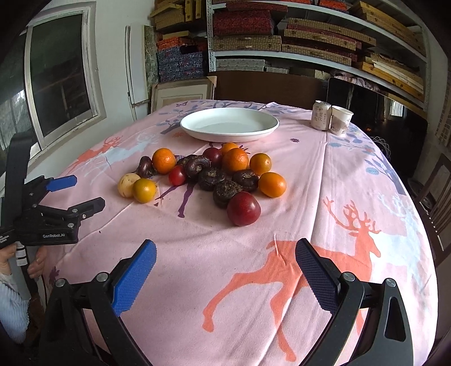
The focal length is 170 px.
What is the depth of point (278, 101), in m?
1.129
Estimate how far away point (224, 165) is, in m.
0.280
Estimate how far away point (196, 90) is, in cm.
123.9
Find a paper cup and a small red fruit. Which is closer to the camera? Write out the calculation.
Paper cup: at (342, 116), depth ≈ 39.4 cm
Small red fruit: at (243, 207), depth ≈ 19.1 cm
Depths: 19.1 < 39.4
Closer: small red fruit
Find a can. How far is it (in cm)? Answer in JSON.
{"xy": [321, 112], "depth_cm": 43.3}
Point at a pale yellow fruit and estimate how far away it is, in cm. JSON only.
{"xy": [127, 181], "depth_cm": 24.1}
